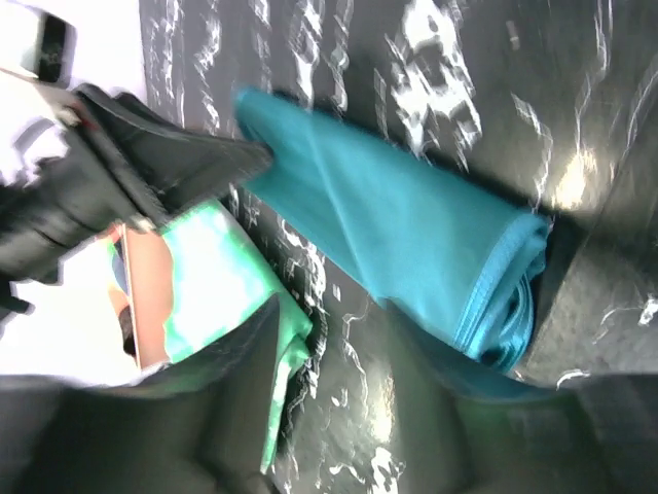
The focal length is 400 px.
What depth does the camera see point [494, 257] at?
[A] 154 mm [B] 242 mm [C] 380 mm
A
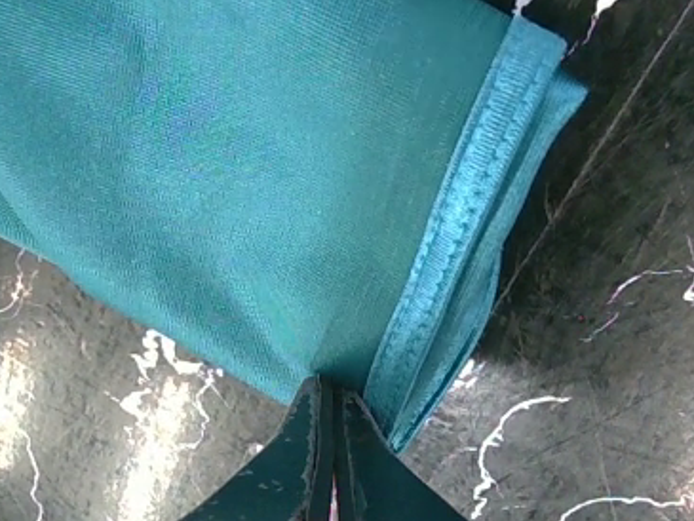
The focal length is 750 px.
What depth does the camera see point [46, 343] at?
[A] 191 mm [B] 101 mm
A
